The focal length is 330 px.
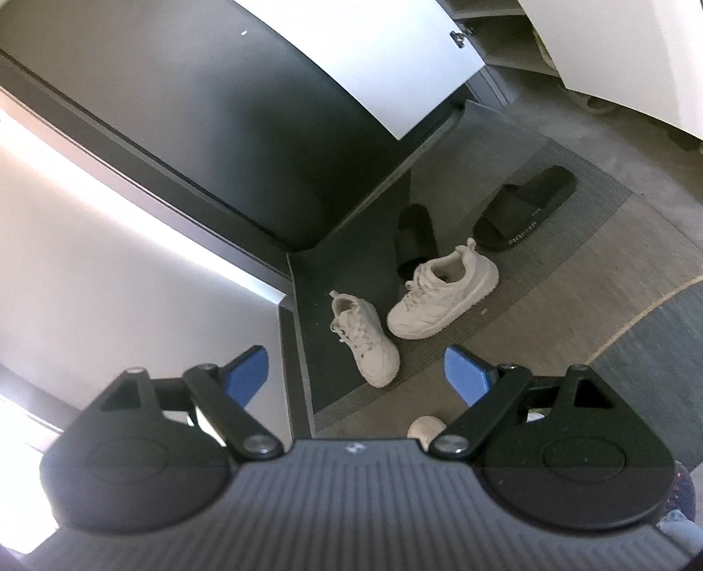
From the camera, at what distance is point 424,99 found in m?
0.86

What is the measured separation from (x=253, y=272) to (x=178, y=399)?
1.08m

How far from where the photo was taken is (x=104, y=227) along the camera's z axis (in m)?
0.77

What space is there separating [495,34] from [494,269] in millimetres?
730

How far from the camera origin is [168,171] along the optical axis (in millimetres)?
995

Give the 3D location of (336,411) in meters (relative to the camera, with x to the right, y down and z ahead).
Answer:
(-0.059, 0.365, 0.832)

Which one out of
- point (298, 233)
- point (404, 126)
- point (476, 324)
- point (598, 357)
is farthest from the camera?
point (298, 233)

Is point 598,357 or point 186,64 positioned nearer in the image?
point 598,357

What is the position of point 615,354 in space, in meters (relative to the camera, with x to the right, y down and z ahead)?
(0.441, 0.134, 0.422)

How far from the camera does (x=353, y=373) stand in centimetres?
85.6

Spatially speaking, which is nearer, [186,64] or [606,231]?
[606,231]

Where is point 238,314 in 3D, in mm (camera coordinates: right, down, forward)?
(-392, 125, 1017)

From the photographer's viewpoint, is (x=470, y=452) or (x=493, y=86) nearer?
(x=470, y=452)

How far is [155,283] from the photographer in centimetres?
81.8

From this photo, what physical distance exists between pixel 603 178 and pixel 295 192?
3.311 ft

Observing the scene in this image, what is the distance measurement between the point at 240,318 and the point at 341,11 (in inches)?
38.12

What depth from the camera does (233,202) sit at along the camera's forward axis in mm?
1156

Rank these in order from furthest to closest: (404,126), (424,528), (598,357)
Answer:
1. (404,126)
2. (598,357)
3. (424,528)

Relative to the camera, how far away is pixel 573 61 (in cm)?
42.8

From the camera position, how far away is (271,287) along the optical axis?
1168 mm

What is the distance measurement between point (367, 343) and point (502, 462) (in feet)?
2.40

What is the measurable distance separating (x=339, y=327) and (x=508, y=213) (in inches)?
19.39

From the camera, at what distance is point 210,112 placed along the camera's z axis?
0.93 m
